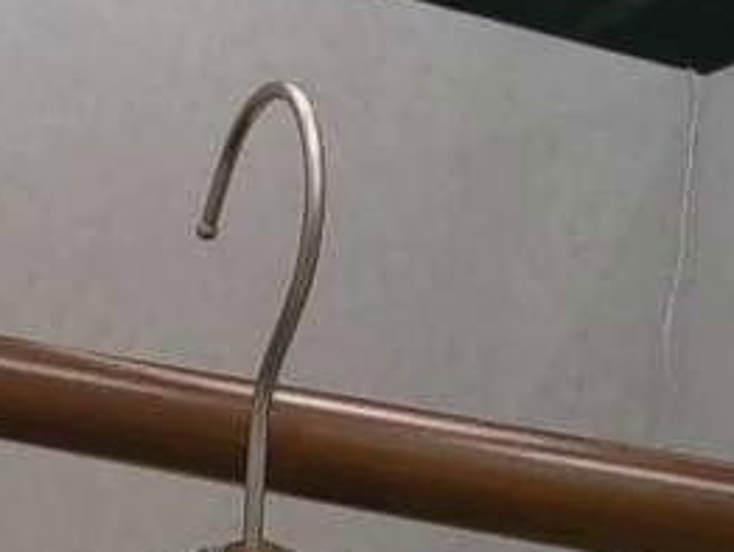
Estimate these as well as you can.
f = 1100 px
Q1. how far apart the spot at pixel <371, 368> and the spot at pixel <74, 51>
Report lengths in feet. Roughly is fine. Digits only.
A1. 2

Q2. Nearer to camera: the spot at pixel <74, 51>, or the spot at pixel <15, 388>?
A2. spot at pixel <15, 388>

Q3. From this vantage point, how far off is the spot at pixel <634, 107>, in feet? Roughly is fine. Digits only.
A3. 6

Q4. What depth would a depth sensor at the camera report for the spot at pixel <65, 225>, in feet? Roughly is fine. Digits only.
A4. 6

Q5. If I'm looking through this camera, how far away is the spot at pixel <371, 368>, in feet? Roughly is fine. Digits only.
A5. 5

Q6. In this picture, how far from the camera is the spot at pixel <127, 208>, in feet? Roughly is fine. Digits only.
A6. 6

Q7. depth of the spot at pixel <91, 480>
Report lengths in feet. Roughly is fine. Digits only.
A7. 6

